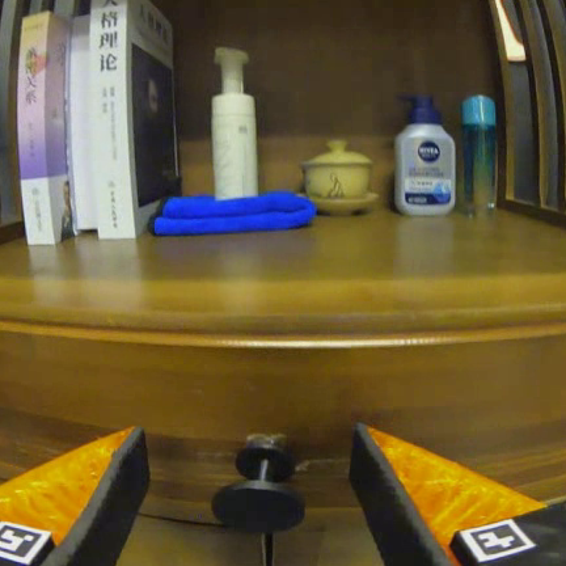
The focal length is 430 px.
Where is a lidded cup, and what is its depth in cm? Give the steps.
Location: (338, 174)
Endpoints: (303, 182), (371, 173)
Size in pixels = sqrt((371 - 303)^2 + (182 - 173)^2) = 69 px
Physical size ≈ 6.6 cm
Distance from the camera = focal length * physical size / size in pixels = 430 * 6.6 / 69 = 41.1 cm
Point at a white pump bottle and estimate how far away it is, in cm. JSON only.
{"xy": [233, 125], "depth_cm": 37.7}
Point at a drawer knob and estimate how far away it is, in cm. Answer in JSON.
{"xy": [260, 491], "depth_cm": 13.1}
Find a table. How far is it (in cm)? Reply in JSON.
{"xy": [326, 282], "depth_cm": 20.6}
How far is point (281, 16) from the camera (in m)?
0.432
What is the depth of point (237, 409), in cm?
16.4
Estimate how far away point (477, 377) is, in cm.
15.2
